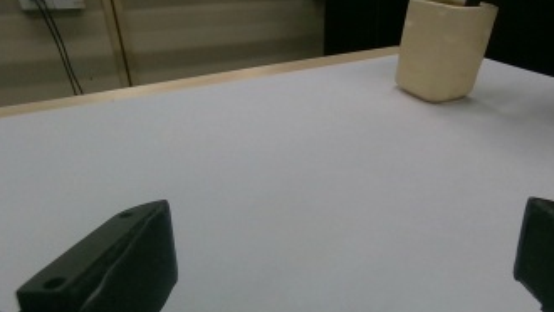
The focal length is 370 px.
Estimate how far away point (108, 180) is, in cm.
27.2
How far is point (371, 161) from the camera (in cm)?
32.1
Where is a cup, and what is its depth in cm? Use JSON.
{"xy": [449, 26], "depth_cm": 39.3}
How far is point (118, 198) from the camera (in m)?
0.255
